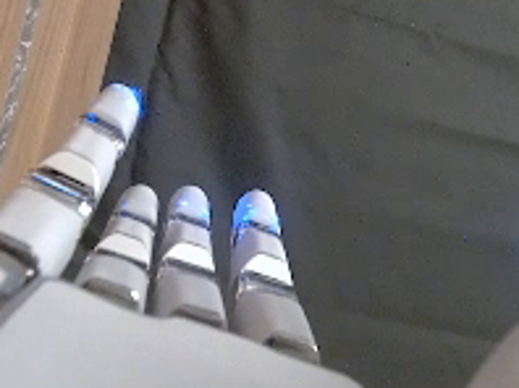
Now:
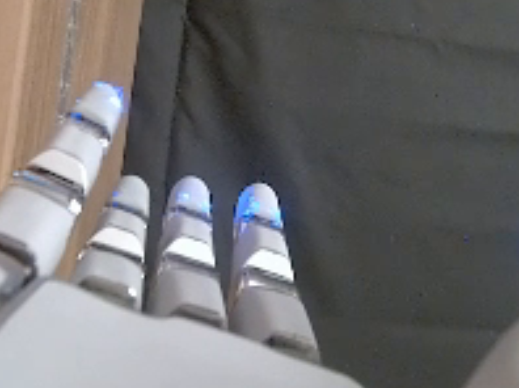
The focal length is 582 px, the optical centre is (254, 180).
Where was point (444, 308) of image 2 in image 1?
[404, 303]
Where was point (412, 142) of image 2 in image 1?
[393, 133]
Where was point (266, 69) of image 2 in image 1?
[253, 37]
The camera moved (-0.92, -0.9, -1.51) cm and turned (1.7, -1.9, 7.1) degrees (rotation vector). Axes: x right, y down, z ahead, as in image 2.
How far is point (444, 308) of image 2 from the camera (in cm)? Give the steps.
Same point in image 1: (404, 303)
Lens distortion: small, but non-square pixels can throw off triangulation
Estimated depth ≈ 63.2 cm
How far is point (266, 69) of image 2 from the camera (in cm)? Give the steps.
Same point in image 1: (253, 37)
Lens distortion: small, but non-square pixels can throw off triangulation
Estimated depth ≈ 62.1 cm
